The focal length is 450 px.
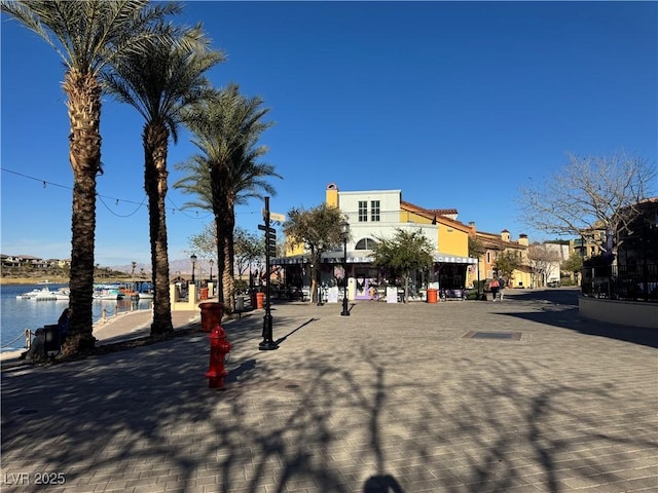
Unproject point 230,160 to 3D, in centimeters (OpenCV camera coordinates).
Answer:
(-472, -413, 2170)

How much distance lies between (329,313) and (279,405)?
49.4 ft

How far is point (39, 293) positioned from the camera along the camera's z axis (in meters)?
72.2

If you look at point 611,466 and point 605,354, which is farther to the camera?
point 605,354

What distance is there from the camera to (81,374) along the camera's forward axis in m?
8.60

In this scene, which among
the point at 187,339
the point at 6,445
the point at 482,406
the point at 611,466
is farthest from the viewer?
the point at 187,339

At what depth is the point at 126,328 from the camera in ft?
63.1

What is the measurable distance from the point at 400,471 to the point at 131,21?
40.2ft

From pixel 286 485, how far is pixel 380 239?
26.1 meters

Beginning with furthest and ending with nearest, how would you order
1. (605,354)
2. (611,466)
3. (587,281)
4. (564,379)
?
1. (587,281)
2. (605,354)
3. (564,379)
4. (611,466)

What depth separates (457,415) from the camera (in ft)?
18.6

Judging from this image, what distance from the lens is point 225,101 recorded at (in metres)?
19.7

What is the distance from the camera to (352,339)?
41.3ft

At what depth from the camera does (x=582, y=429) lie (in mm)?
5055

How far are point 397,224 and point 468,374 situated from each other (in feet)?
81.8

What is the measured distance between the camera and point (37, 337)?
1032 cm

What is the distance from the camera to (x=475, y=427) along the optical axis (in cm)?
520

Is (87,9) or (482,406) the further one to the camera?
(87,9)

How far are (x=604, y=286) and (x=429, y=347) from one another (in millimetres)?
10186

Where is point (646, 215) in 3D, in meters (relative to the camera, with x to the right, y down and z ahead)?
(16.68, -1.65, 23.73)

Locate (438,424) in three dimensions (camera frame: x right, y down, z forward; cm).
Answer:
(129, 211, 533)

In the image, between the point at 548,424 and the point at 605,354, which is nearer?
the point at 548,424

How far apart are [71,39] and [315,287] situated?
20.5 m
